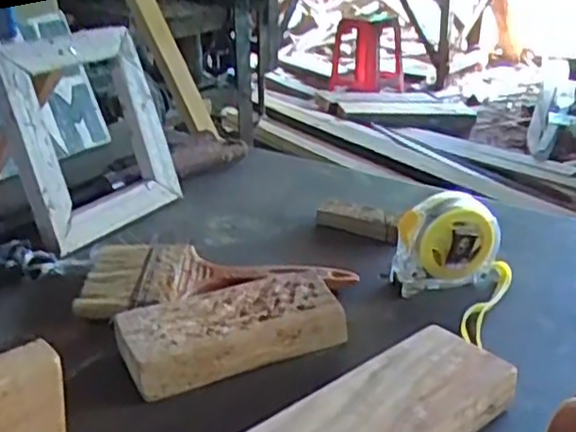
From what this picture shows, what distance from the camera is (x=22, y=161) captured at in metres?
0.52

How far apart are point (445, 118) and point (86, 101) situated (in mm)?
2287

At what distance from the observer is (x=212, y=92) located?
2263mm

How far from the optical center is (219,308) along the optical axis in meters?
0.43

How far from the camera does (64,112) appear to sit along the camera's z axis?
740 millimetres

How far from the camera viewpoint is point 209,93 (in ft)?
7.49

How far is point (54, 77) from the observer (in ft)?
1.85

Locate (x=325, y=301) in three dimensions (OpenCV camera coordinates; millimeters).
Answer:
(23, 53, 433)

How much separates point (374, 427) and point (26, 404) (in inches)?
6.58

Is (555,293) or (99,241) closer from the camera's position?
(555,293)

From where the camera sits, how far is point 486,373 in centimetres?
36.8

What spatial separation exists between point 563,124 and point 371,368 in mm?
2620

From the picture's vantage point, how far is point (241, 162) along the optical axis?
702 millimetres

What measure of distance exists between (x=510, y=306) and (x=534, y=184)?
1.97 meters

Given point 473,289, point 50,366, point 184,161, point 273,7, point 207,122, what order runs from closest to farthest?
point 50,366
point 473,289
point 184,161
point 207,122
point 273,7

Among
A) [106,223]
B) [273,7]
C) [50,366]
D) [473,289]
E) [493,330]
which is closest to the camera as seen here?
[50,366]

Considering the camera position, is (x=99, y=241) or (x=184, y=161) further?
(x=184, y=161)

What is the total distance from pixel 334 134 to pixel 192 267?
2.14 meters

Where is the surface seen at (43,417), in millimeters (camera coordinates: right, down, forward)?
(-121, 100, 347)

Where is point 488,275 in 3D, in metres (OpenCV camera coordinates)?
(0.144, 0.043, 0.498)

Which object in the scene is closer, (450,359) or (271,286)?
(450,359)

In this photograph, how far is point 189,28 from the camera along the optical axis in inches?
80.57

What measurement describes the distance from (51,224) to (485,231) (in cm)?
31.8
